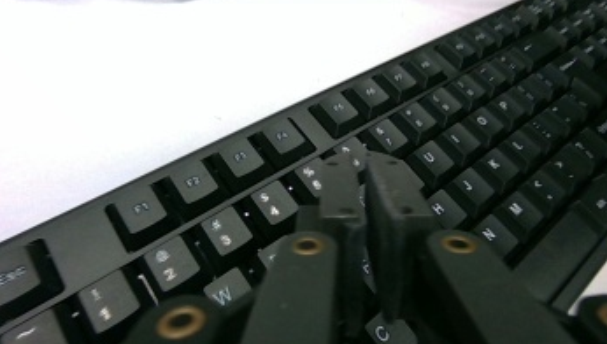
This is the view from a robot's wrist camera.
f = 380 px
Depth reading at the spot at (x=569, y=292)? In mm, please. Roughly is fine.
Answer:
136
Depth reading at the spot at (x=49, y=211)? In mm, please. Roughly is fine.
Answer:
148
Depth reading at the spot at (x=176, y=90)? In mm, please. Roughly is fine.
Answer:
187
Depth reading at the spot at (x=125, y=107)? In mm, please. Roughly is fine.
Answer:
177
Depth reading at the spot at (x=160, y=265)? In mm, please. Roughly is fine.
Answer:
120
